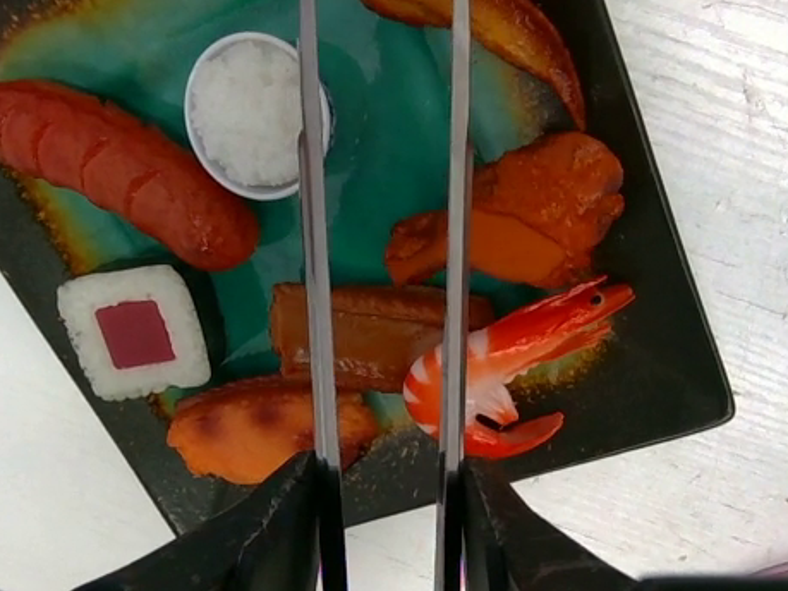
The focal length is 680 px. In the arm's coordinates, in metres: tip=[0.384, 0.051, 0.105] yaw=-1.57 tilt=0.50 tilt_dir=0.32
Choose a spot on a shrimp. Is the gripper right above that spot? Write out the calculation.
Shrimp: pixel (563, 323)
Where the gripper would land: (432, 376)
Error right in the image: about 0.037 m
Error up in the image: about 0.018 m
Image right, in the arm's axes = (cos(yaw), sin(yaw)) = (cos(-1.57), sin(-1.57)) = (0.001, -1.000)
Image up, in the arm's axes = (-sin(yaw), cos(yaw)) = (1.000, 0.001)
Move = error right * image right + error up * image up = 0.037 * (0.001, -1.000) + 0.018 * (1.000, 0.001) = (0.018, -0.037) m
New position = tip + move = (0.384, 0.051) + (0.018, -0.037) = (0.402, 0.014) m
Distance to move = sqrt(0.018^2 + (-0.037)^2) = 0.041 m
Lined up (within 0.02 m)? 0.041 >= 0.02, so no
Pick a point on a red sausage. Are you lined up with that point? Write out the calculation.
Red sausage: pixel (48, 131)
Where the gripper would land: (432, 376)
Error right in the image: about -0.110 m
Error up in the image: about 0.068 m
Image right, in the arm's axes = (cos(yaw), sin(yaw)) = (cos(-1.57), sin(-1.57)) = (0.001, -1.000)
Image up, in the arm's axes = (-sin(yaw), cos(yaw)) = (1.000, 0.001)
Move = error right * image right + error up * image up = -0.110 * (0.001, -1.000) + 0.068 * (1.000, 0.001) = (0.068, 0.110) m
New position = tip + move = (0.384, 0.051) + (0.068, 0.110) = (0.452, 0.161) m
Distance to move = sqrt(0.068^2 + 0.110^2) = 0.129 m
Lined up (within 0.02 m)? 0.129 >= 0.02, so no
